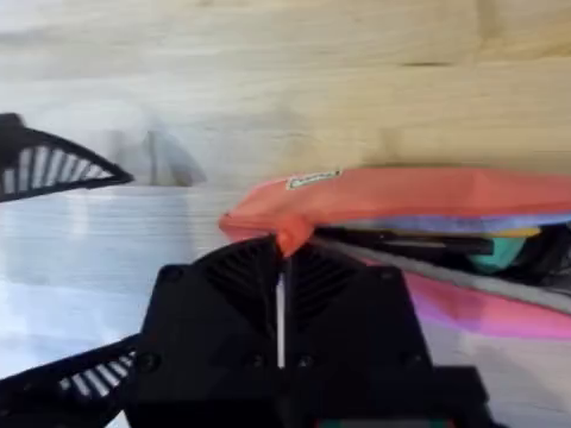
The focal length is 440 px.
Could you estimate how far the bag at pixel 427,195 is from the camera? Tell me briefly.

0.239 m from the camera.

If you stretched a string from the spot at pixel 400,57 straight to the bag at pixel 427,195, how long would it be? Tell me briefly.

Best guess: 0.125 m.

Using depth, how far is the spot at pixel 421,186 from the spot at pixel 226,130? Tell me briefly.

approx 0.165 m

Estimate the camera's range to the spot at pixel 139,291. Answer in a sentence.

That's 0.364 m.

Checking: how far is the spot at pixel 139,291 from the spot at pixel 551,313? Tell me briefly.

Looks like 0.293 m.

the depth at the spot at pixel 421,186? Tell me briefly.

Close to 0.244 m.

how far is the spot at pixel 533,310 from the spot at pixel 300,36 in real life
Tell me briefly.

Roughly 0.240 m in a straight line.

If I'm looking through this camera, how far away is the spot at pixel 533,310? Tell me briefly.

About 0.233 m from the camera.

